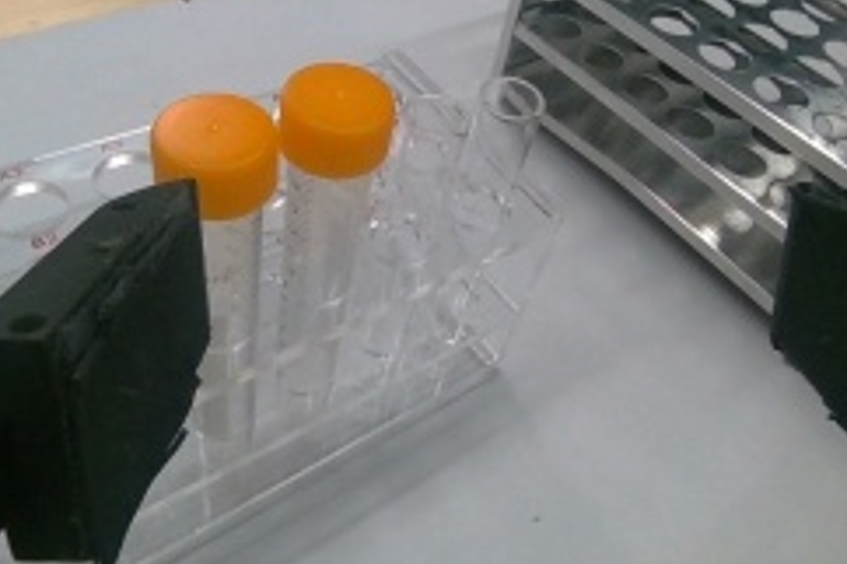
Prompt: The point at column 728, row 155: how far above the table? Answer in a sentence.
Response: The point at column 728, row 155 is 1.8 in above the table.

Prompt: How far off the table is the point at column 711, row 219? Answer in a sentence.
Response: Relative to the table, the height of the point at column 711, row 219 is 0.9 in.

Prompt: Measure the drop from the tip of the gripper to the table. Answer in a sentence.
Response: The fingertips are 5.0 in off the table.

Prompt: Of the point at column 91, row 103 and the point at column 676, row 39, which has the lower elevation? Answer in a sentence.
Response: The one that's lower is the point at column 91, row 103.

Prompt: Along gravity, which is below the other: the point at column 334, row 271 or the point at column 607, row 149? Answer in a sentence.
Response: The one that's lower is the point at column 607, row 149.

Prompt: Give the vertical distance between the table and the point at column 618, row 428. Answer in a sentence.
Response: The point at column 618, row 428 is 0.0 in above the table.

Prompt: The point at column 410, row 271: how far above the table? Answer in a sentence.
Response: The point at column 410, row 271 is 2.7 in above the table.

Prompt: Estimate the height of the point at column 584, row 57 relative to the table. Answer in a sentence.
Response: Relative to the table, the height of the point at column 584, row 57 is 1.6 in.

